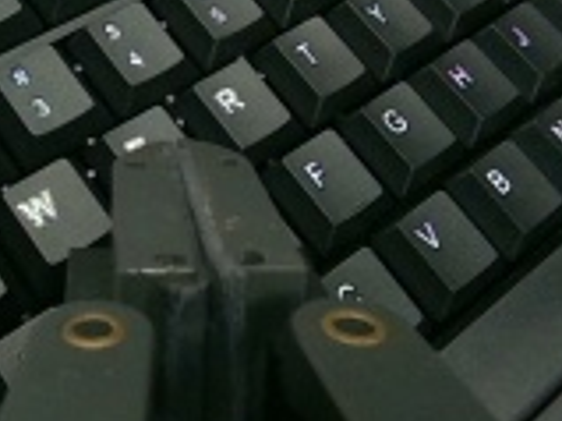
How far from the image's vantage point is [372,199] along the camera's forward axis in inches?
5.28

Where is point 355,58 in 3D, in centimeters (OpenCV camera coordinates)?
(1.3, -2.8, 14.4)

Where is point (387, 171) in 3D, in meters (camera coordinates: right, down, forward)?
(0.018, -0.007, 0.140)

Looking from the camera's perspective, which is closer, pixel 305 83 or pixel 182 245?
pixel 182 245

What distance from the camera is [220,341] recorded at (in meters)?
0.080

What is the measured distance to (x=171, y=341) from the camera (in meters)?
0.080

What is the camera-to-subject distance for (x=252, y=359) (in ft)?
0.263

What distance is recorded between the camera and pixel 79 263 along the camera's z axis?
0.285 feet

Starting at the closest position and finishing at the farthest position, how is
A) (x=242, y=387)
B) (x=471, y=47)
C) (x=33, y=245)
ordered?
(x=242, y=387) → (x=33, y=245) → (x=471, y=47)

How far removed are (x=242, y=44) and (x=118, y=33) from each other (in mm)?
23

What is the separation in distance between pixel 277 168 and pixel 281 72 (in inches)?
0.77

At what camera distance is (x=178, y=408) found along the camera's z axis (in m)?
0.082

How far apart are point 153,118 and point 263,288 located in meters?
0.056

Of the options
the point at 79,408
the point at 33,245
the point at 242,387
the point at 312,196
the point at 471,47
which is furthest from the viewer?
the point at 471,47

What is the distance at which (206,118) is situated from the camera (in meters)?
0.130

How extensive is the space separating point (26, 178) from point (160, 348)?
0.155 feet

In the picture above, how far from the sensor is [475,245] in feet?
0.453

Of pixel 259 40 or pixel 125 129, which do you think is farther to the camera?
pixel 259 40

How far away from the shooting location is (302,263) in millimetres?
80

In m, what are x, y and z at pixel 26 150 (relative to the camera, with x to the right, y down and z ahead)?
(-0.040, -0.009, 0.117)

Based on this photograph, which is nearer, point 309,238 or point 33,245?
point 33,245

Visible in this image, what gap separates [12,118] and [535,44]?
0.103 m

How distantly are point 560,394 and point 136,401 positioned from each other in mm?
97
